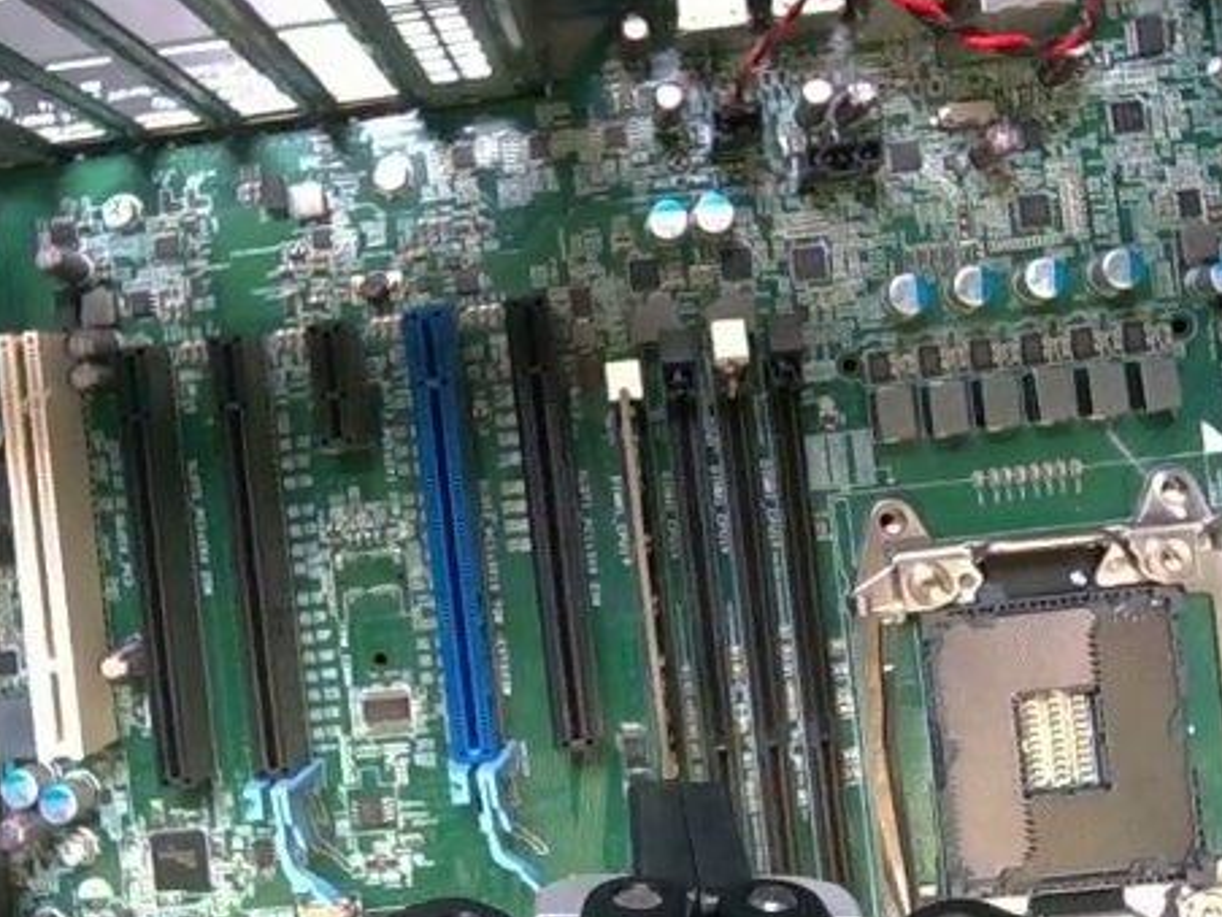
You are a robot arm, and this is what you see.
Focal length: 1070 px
The real-world width of the bare CPU socket located at <1063, 718> is close to 4.8 cm.
The camera's distance to the ram located at <647, 566> comes out to 21.4 cm.
The camera's distance to the bare CPU socket located at <1063, 718> comes out to 21.3 cm.
